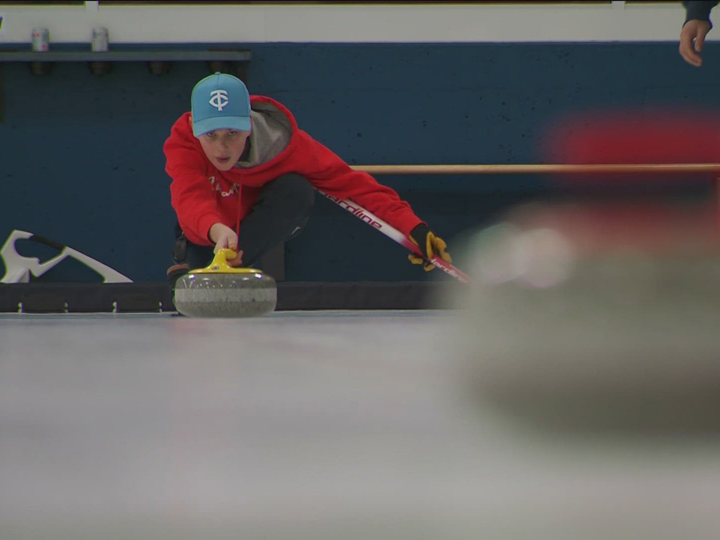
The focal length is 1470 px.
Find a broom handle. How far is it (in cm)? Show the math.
Pixel: (394, 235)
Edge pixels: (318, 189), (469, 280)
Apparent size = sqrt((469 - 318)^2 + (280 - 189)^2) = 176 px
Physical size ≈ 54.7 cm
Distance = focal length * physical size / apparent size = 1470 * 54.7 / 176 = 456.9 cm
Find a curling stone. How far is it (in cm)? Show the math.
Pixel: (224, 290)
Edge pixels: (174, 290), (276, 290)
Apparent size = 276 - 174 = 102 px
Physical size ≈ 27.2 cm
Distance = focal length * physical size / apparent size = 1470 * 27.2 / 102 = 392.0 cm
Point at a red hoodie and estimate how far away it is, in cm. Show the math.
Pixel: (225, 187)
Edge pixels: (168, 174), (410, 207)
Apparent size = sqrt((410 - 168)^2 + (207 - 174)^2) = 244 px
Physical size ≈ 76.8 cm
Distance = focal length * physical size / apparent size = 1470 * 76.8 / 244 = 462.7 cm
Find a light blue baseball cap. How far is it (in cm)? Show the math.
Pixel: (220, 105)
Edge pixels: (191, 114), (249, 94)
Apparent size = sqrt((249 - 191)^2 + (114 - 94)^2) = 61 px
Physical size ≈ 17.5 cm
Distance = focal length * physical size / apparent size = 1470 * 17.5 / 61 = 421.7 cm
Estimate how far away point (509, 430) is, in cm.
245.8
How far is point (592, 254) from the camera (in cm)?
228.9
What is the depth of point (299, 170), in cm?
470.0
